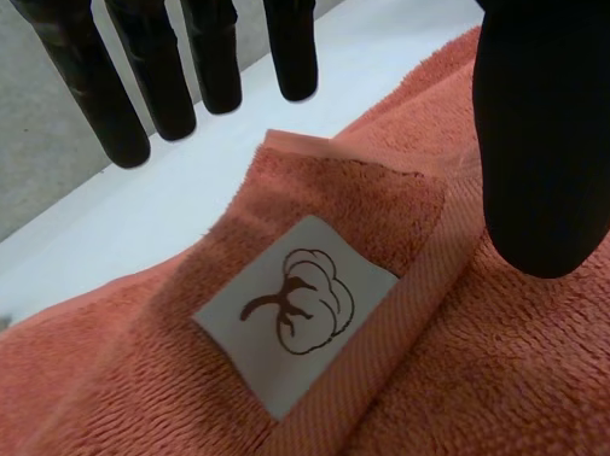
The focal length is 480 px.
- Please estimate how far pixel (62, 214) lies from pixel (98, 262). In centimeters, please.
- 22.5 cm
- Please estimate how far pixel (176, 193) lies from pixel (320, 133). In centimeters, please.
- 11.8 cm
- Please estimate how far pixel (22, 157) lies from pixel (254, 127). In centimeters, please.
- 33.0 cm
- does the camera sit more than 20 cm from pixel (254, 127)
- yes
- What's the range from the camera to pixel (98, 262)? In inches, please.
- 12.2 in
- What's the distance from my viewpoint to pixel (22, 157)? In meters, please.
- 0.543 m
